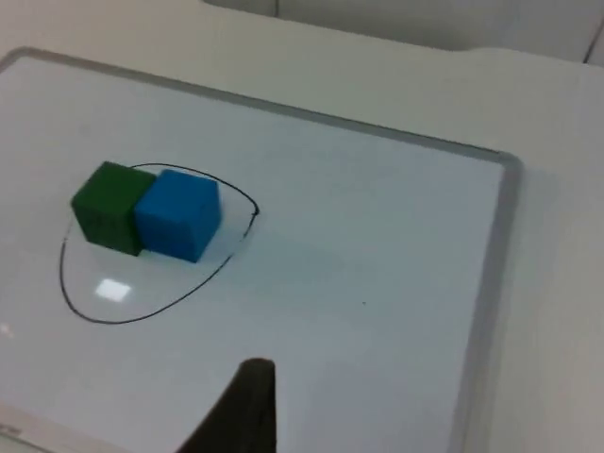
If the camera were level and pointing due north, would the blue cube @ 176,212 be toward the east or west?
west

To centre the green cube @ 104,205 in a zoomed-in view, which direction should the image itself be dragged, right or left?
right

